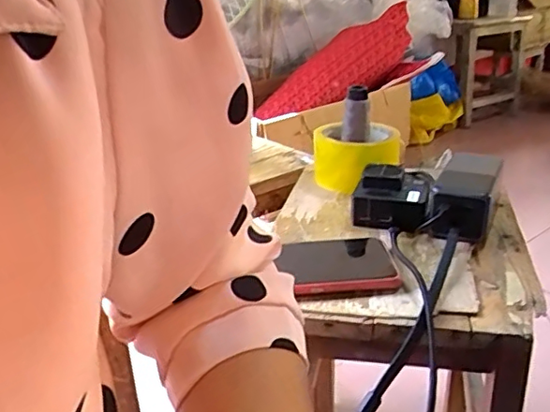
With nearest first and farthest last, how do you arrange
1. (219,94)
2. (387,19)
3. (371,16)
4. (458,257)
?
1. (219,94)
2. (458,257)
3. (387,19)
4. (371,16)

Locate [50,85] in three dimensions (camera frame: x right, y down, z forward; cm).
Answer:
(-5.4, -2.9, 13.9)

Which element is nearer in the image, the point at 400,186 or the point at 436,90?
the point at 400,186

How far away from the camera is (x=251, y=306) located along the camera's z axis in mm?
264

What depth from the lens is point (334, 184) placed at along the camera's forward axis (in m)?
0.635

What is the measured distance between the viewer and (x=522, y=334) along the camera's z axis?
15.35 inches

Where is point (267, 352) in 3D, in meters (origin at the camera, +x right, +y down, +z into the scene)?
(-0.003, 0.064, 0.247)

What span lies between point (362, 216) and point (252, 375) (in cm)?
32.5

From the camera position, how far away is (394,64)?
6.454 feet

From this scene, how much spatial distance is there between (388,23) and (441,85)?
41.7 centimetres

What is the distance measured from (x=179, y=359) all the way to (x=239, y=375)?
44mm

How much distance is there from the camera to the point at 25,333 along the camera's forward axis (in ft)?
0.450

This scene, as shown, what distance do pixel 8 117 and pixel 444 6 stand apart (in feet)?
8.164

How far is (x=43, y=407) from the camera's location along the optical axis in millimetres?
137

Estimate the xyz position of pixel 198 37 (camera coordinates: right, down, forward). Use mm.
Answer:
(-27, -60, 203)

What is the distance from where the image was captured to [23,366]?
136 mm

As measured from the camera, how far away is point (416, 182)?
563 millimetres

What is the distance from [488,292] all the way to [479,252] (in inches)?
2.59

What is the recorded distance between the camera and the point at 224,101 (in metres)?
0.219

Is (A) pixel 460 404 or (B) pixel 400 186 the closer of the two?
(B) pixel 400 186

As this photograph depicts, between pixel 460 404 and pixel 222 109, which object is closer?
pixel 222 109

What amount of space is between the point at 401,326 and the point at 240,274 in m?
0.177

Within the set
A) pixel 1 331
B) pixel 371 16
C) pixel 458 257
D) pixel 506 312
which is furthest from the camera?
pixel 371 16
